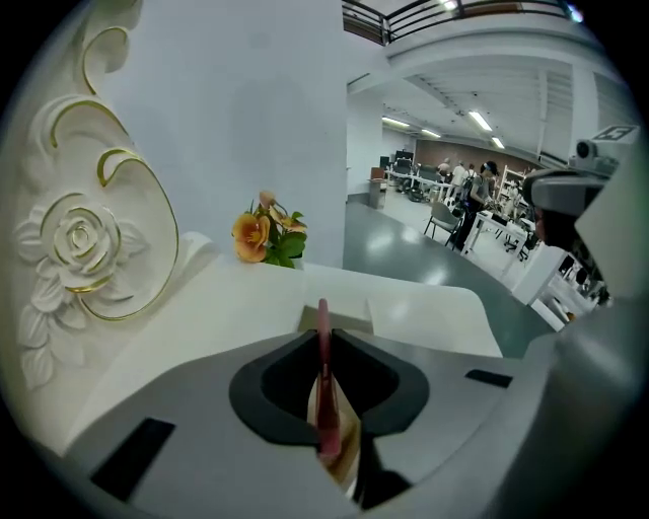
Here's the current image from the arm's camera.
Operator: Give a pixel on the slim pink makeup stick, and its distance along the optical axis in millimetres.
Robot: <322, 355>, 95 mm
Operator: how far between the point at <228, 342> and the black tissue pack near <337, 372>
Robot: Not visible.
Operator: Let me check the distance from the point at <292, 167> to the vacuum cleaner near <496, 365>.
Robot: Vacuum cleaner not found.
